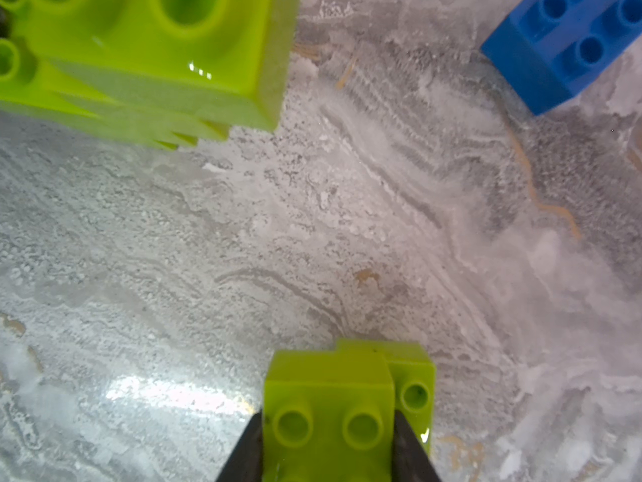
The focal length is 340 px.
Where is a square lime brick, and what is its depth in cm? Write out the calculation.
Position in the image: (329, 392)
Opposite edges: (263, 430), (392, 434)
Span in pixels = √((392 − 263)² + (434 − 430)²) = 129 px
Actual span ≈ 3.2 cm
Distance from the camera = focal length × actual span / span in pixels = 340 × 3.2 / 129 = 8.4 cm
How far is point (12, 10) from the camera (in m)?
0.083
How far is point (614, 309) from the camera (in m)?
0.125
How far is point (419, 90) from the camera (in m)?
0.123
